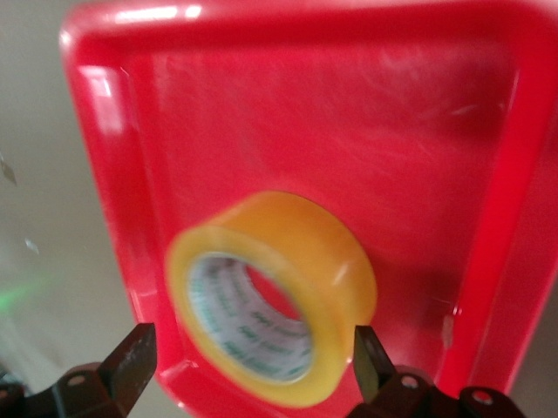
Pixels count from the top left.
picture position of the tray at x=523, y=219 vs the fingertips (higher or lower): higher
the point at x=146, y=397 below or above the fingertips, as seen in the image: below
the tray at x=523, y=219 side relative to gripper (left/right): right
